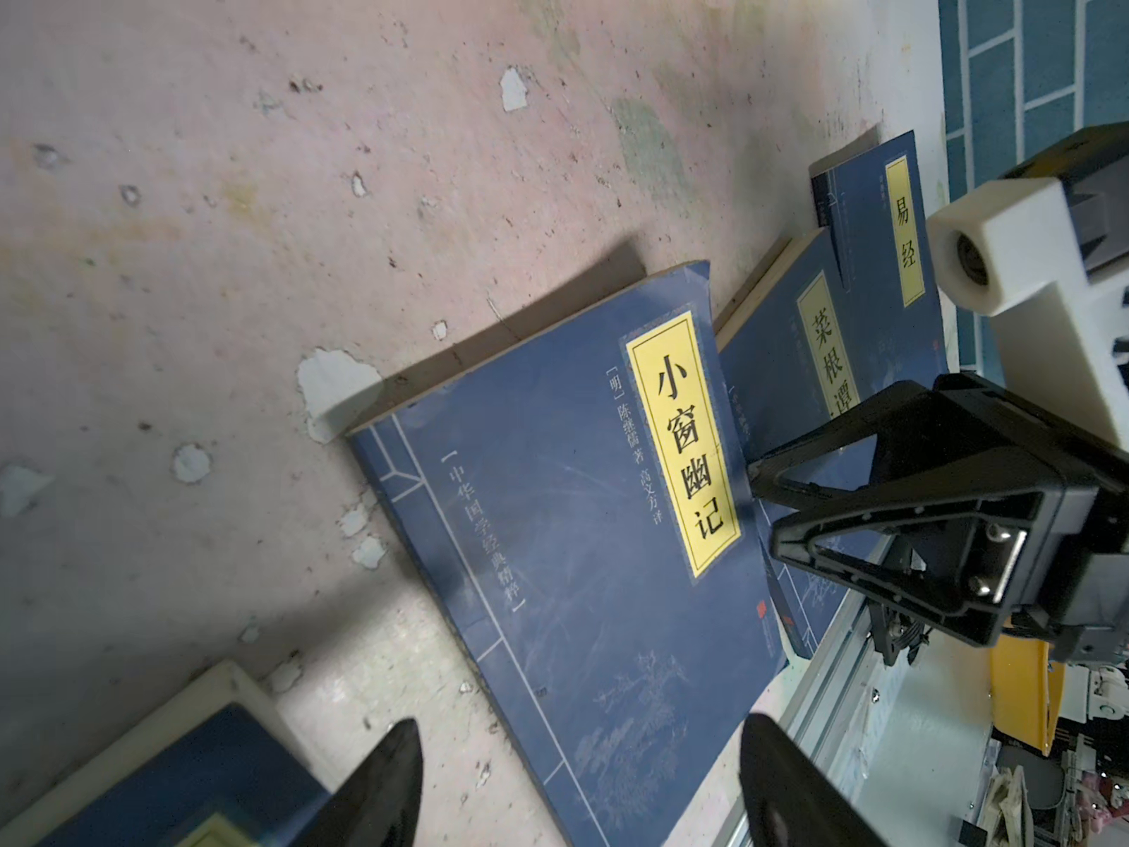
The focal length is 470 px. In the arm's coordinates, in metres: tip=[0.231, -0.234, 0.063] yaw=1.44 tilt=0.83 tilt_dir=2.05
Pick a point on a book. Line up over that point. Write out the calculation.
Book: pixel (557, 478)
Spot straight below the gripper: (442, 651)
Offset right in the image ~ 0.031 m
Offset up in the image ~ 0.045 m
Image right, in the arm's axes = (cos(yaw), sin(yaw)) = (cos(1.44), sin(1.44)) = (0.130, 0.991)
Image up, in the arm's axes = (-sin(yaw), cos(yaw)) = (-0.991, 0.130)
Move = offset right * image right + offset up * image up = 0.031 * (0.130, 0.991) + 0.045 * (-0.991, 0.130) = (-0.041, 0.037) m
Goal = tip + move = (0.231, -0.234) + (-0.041, 0.037) = (0.190, -0.197) m
Length of the move = sqrt((-0.041)**2 + 0.037**2) = 0.055 m
Lined up before moving (within 0.02 m)? 0.055 >= 0.02, so no
